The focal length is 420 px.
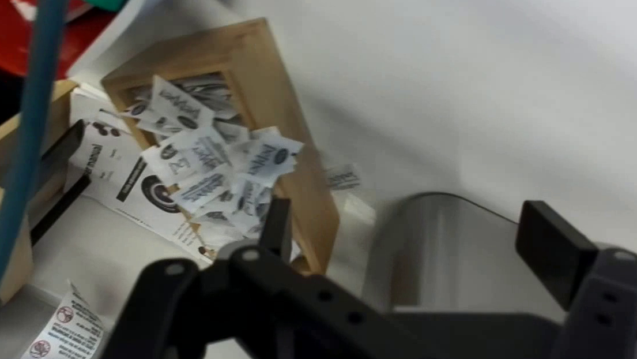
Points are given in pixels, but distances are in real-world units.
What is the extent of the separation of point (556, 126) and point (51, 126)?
0.360 m

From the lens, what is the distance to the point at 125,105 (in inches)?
10.19

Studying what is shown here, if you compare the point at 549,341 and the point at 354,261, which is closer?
the point at 549,341

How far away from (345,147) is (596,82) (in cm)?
16.1

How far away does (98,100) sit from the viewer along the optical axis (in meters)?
0.333

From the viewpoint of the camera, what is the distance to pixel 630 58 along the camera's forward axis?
22.5 cm

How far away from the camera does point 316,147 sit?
32.0 cm

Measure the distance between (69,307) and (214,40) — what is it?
0.216m

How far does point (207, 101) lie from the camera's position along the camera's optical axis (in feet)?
0.780

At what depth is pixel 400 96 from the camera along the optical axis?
10.82 inches

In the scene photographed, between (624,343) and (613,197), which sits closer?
(624,343)

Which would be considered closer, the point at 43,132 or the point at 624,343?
the point at 624,343

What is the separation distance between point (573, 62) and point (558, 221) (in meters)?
0.142

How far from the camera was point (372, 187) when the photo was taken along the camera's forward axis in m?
0.332

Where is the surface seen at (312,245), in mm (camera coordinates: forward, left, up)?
(298, 4, -46)

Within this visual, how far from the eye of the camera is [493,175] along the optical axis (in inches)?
11.60

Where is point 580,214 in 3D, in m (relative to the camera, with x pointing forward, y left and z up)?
(0.296, -0.184, -0.025)

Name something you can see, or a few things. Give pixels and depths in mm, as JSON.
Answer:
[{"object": "steel bin", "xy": [447, 255], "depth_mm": 270}, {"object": "holder", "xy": [274, 99], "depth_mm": 261}]
